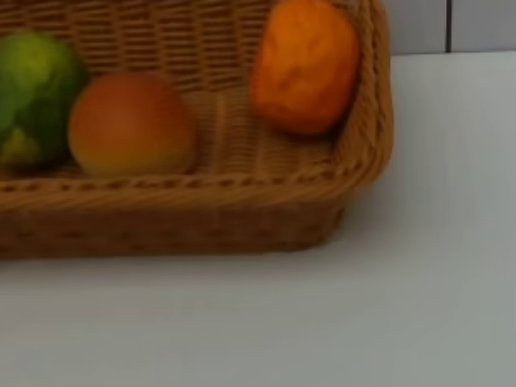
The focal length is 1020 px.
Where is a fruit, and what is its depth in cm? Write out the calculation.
Position in the image: (309, 51)
Edge pixels: (289, 131), (325, 2)
Size in pixels = √((325 - 289)² + (131 - 2)²) = 134 px
Real size ≈ 7.2 cm
Depth = focal length · real size / size in pixels = 1020 · 7.2 / 134 = 54.8 cm
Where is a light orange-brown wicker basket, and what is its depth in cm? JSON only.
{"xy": [263, 190], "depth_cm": 48.2}
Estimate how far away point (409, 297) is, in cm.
52.3
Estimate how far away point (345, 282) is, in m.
0.533
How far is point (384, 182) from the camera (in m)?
0.588
